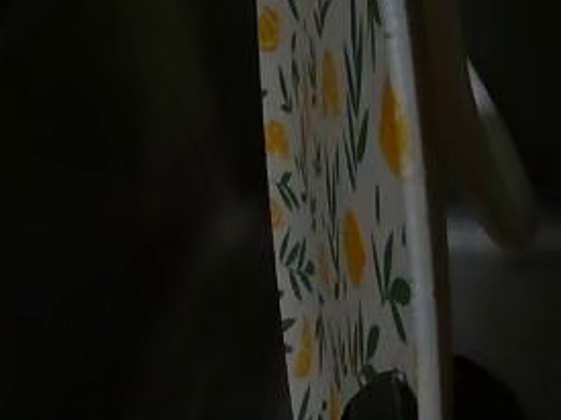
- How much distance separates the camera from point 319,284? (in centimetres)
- roughly 17.5 cm
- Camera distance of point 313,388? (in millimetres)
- roughly 188 mm
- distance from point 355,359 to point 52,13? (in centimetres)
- roughly 22.6 cm
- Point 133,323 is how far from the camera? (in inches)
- roughly 14.8 in
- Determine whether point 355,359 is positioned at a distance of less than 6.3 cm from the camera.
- no
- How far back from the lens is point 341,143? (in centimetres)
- roughly 13.6 cm
